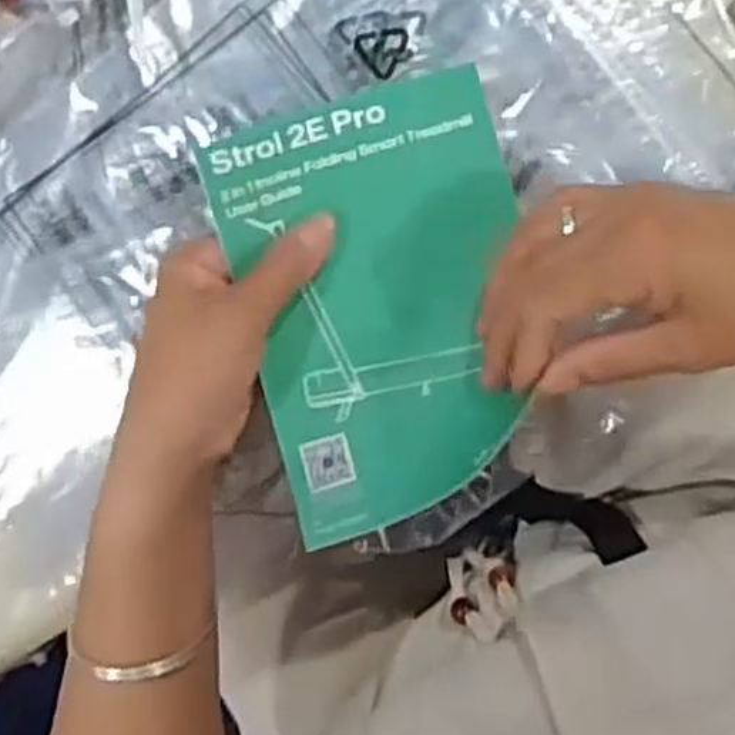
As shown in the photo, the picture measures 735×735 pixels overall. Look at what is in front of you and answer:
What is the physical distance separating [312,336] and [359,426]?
42 mm

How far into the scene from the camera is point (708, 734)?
31.0cm

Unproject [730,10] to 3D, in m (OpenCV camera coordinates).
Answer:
(0.164, -0.161, 0.452)

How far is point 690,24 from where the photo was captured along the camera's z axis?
44.8 centimetres

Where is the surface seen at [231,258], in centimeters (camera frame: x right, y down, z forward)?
(-5.6, -4.5, 42.3)

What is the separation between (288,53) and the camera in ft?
1.55

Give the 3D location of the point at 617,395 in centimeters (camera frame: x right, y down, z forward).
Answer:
(13.8, 1.4, 57.8)

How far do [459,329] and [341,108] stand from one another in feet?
0.35

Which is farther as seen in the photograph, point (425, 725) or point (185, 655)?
point (185, 655)

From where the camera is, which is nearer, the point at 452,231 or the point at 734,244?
the point at 734,244

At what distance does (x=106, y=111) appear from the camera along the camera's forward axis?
0.49m

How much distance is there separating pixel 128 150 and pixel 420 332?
16.8 cm

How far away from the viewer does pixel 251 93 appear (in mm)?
477

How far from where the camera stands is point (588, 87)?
450mm

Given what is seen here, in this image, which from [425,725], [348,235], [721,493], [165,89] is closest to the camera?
[425,725]

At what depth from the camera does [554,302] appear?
1.210 feet

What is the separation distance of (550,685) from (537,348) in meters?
0.12

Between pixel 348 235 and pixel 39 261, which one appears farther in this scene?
pixel 39 261

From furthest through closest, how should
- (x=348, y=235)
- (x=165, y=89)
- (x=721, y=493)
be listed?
(x=721, y=493) → (x=165, y=89) → (x=348, y=235)

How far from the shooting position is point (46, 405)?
1.609 feet

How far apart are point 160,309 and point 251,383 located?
1.89 inches

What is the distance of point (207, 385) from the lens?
0.42 metres

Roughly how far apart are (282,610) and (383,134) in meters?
0.29
